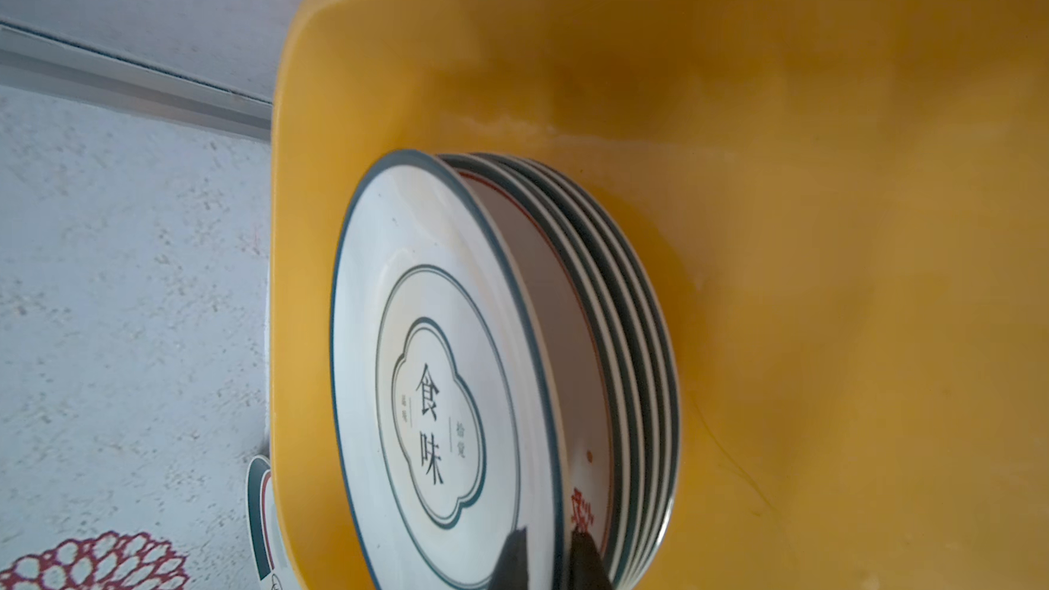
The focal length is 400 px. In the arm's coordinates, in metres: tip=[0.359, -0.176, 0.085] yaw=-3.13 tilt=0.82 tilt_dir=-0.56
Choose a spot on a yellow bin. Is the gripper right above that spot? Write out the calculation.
Yellow bin: at (848, 153)
Spot straight below the gripper: (663, 470)
Error right in the image: about 0.050 m
Error up in the image: about 0.089 m
Image right, in the arm's axes = (cos(yaw), sin(yaw)) = (cos(-3.13), sin(-3.13)) = (-1.000, -0.012)
Image up, in the arm's axes = (-sin(yaw), cos(yaw)) = (0.012, -1.000)
Move = error right * image right + error up * image up = 0.050 * (-1.000, -0.012) + 0.089 * (0.012, -1.000) = (-0.049, -0.090) m
New position = tip + move = (0.359, -0.176) + (-0.049, -0.090) = (0.310, -0.266) m
Length of the move = sqrt((-0.049)^2 + (-0.090)^2) = 0.102 m
Lined up (within 0.02 m)? 0.102 >= 0.02, so no
